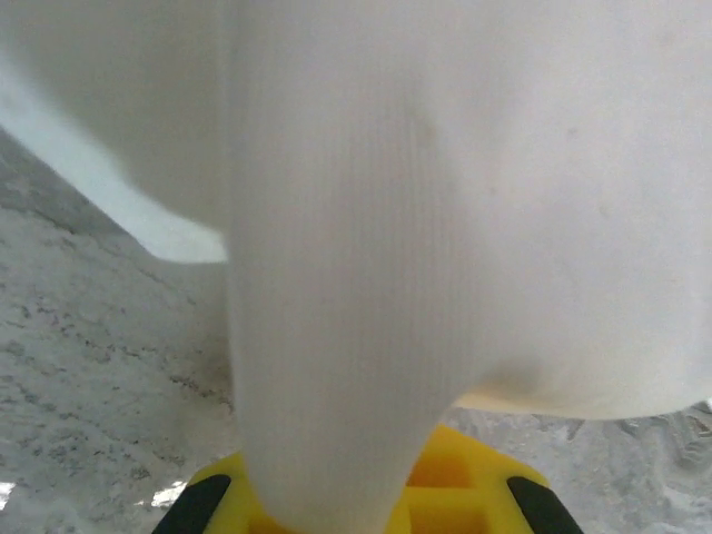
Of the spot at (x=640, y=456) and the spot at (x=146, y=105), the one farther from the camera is the spot at (x=640, y=456).
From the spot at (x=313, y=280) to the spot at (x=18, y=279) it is 6.0 cm.
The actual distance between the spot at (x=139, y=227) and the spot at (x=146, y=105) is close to 2.5 cm.
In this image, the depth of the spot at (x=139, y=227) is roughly 9.1 cm.
